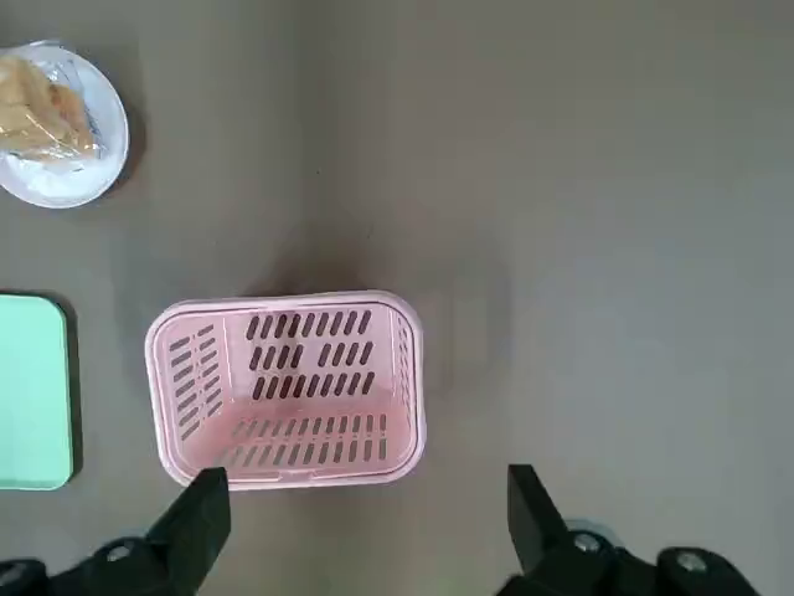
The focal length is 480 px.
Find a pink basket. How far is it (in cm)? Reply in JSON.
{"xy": [295, 390], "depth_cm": 63.6}
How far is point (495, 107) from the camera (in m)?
0.58
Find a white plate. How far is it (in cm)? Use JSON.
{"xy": [29, 180], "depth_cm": 58.8}
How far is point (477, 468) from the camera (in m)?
0.66
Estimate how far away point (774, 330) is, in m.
0.63
